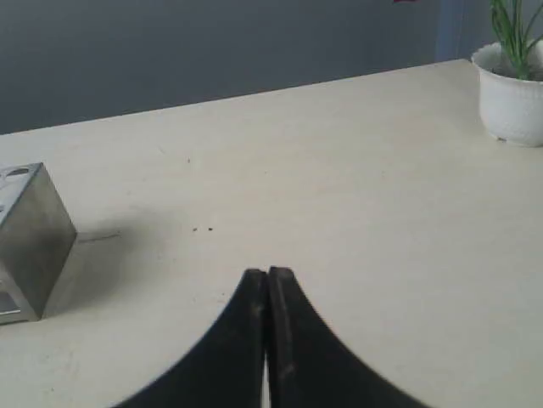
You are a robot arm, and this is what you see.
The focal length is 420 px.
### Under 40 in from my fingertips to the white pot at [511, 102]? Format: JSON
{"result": true}

